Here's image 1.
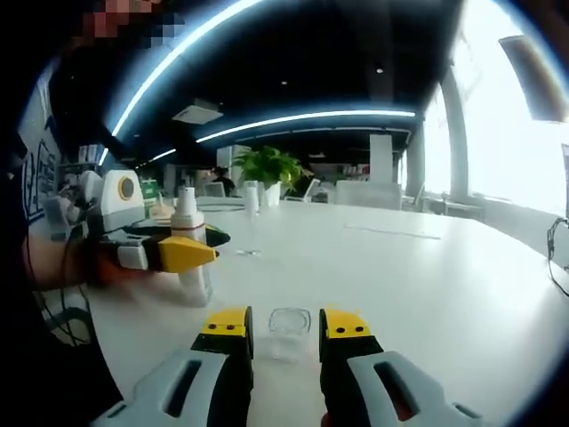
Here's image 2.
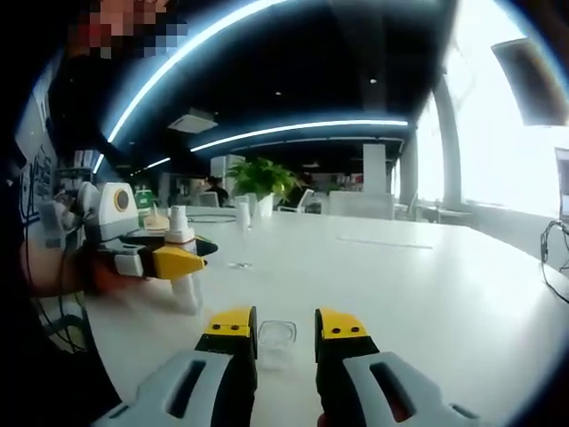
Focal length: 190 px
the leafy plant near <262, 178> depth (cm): 89.4
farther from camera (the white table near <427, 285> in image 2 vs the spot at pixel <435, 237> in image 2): spot at pixel <435, 237> in image 2
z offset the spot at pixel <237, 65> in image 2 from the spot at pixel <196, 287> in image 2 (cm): 170.5
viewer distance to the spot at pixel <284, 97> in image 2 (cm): 275.8
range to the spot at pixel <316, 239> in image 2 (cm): 52.4
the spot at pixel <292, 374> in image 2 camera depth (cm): 10.5
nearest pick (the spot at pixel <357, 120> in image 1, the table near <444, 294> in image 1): table near <444, 294> in image 1
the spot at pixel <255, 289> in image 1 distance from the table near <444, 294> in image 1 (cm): 24.3
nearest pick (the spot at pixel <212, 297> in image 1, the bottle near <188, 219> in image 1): bottle near <188, 219> in image 1
